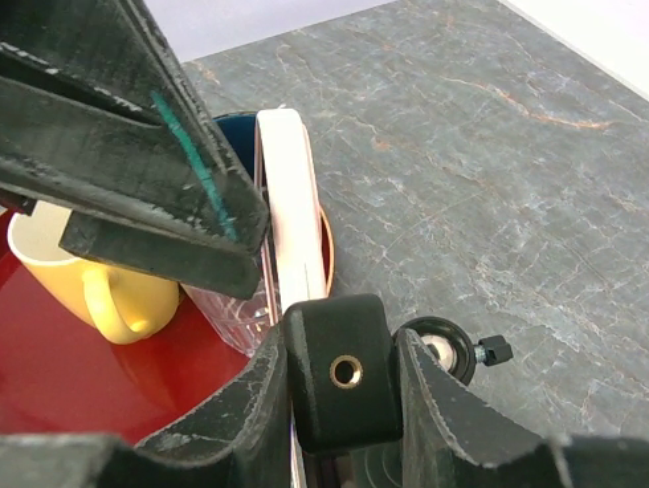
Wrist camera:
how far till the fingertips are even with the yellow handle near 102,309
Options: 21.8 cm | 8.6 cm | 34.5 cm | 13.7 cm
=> 8.6 cm
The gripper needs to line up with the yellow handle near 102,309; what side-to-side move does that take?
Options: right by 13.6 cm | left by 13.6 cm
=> left by 13.6 cm
